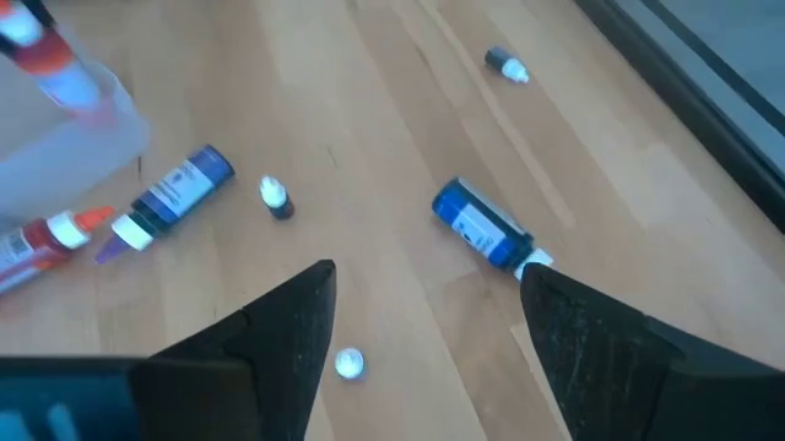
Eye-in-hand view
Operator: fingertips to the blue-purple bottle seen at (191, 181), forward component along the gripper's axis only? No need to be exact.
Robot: Around 0.21 m forward.
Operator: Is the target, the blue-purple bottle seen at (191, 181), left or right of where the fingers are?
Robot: Left.
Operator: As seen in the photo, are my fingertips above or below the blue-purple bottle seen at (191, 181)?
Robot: The fingertips appear below the blue-purple bottle seen at (191, 181) in the photo.
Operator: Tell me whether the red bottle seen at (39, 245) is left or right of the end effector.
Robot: From what I can see, left.
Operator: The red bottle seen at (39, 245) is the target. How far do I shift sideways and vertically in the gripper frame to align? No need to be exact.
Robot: The gripper should go 0.27 m left and 0.06 m down.
